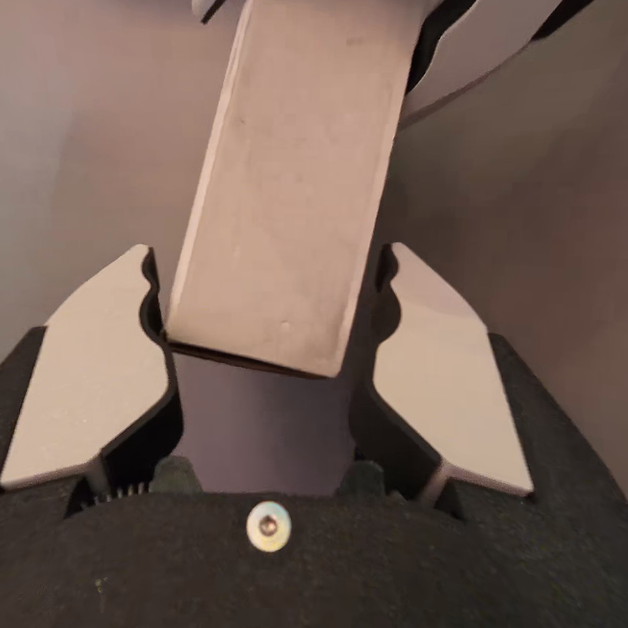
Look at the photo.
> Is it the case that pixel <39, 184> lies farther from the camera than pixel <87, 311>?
yes
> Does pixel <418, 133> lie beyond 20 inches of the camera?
no
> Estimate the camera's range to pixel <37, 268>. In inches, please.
Pixel <37, 268> sits about 8.8 inches away.
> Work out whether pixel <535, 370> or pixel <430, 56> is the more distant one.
The more distant is pixel <535, 370>.
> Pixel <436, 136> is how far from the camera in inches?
Its depth is about 7.9 inches.
